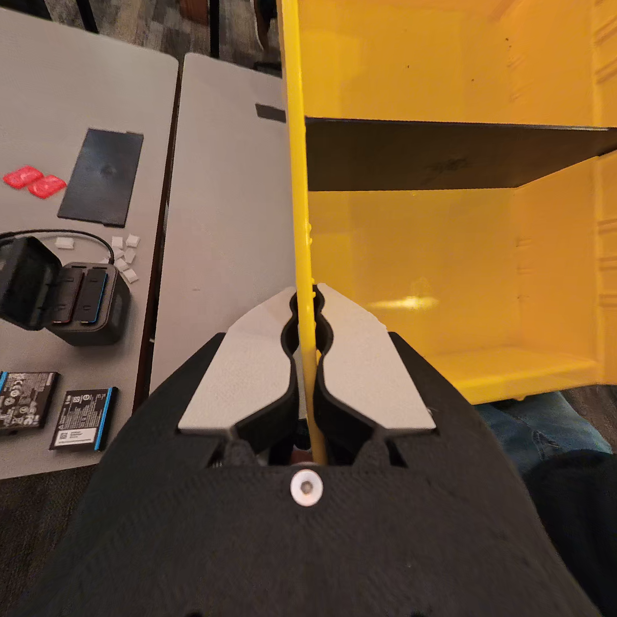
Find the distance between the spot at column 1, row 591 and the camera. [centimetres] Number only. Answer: 62.3
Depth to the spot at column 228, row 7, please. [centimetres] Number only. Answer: 228.3
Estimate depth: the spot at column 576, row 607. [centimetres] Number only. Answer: 3.9
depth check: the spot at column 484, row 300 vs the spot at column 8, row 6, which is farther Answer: spot at column 8, row 6
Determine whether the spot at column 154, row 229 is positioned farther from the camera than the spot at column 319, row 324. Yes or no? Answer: Yes.
